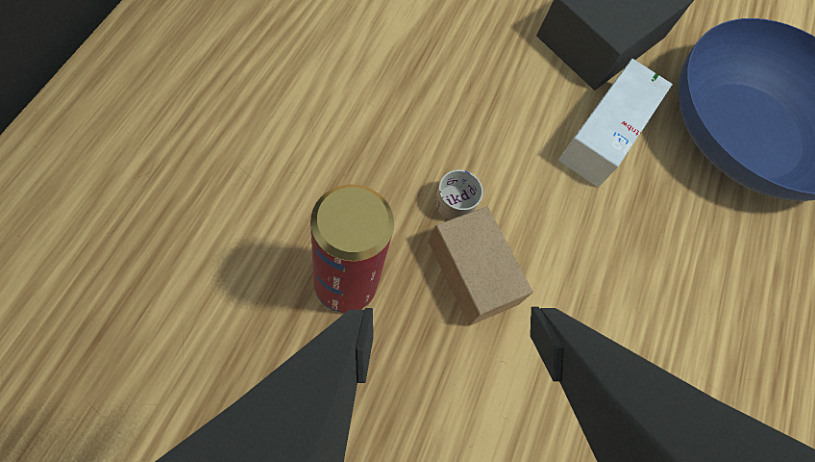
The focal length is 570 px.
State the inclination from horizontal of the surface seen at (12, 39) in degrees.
90
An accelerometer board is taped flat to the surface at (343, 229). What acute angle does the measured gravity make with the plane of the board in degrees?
90
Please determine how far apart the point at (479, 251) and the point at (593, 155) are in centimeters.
15.2
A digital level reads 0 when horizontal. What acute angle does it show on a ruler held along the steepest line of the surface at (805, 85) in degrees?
40
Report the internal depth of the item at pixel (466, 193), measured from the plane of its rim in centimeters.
2.4
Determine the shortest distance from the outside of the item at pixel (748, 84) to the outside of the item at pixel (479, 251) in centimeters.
22.5
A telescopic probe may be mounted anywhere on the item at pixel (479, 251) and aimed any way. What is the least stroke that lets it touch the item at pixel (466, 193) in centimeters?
0.6
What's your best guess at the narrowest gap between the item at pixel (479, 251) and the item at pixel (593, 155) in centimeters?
11.1
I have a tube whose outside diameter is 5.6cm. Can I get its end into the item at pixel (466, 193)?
No.
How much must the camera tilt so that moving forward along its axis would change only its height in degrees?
24
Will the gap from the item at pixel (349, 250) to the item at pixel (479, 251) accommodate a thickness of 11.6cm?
No.
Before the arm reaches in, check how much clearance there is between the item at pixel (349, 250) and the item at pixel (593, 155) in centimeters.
21.5
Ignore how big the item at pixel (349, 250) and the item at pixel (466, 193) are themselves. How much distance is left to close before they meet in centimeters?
7.9
